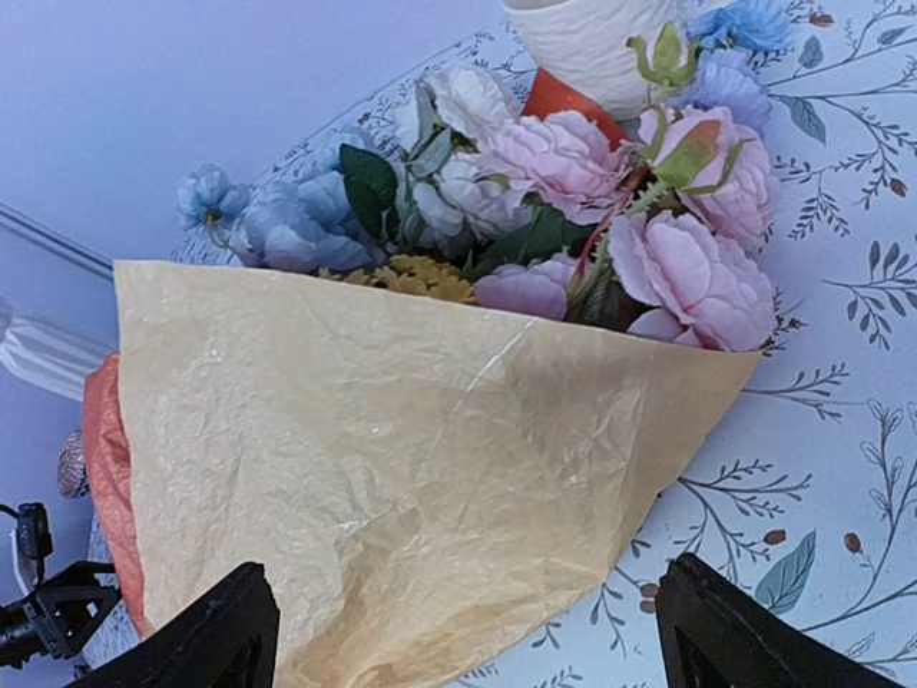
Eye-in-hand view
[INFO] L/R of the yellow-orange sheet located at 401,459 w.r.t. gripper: Left
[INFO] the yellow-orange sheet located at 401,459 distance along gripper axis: 8.4 cm
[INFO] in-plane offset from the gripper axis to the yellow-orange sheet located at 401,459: 2.4 cm left, then 3.1 cm down
